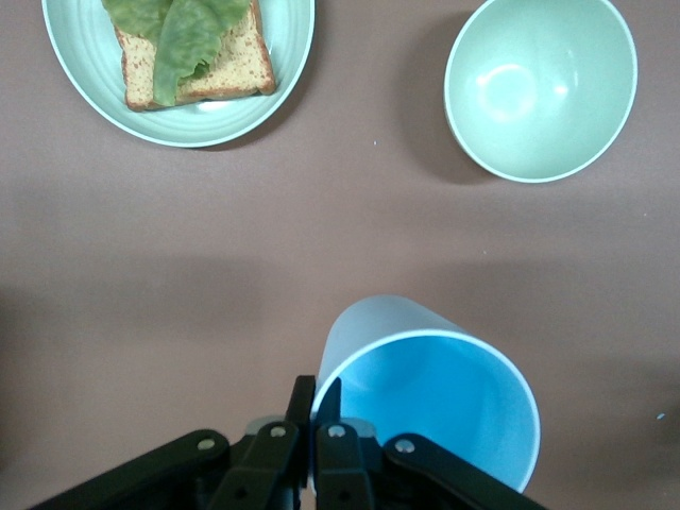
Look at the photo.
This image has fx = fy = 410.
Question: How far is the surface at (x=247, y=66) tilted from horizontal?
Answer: 1 degree

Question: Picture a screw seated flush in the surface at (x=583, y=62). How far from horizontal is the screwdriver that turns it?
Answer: 35 degrees

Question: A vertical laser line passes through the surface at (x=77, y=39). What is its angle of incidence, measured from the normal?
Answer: 38 degrees

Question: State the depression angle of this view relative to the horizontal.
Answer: 79 degrees

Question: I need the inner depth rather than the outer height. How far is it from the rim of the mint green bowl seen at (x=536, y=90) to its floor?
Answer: 1.8 inches

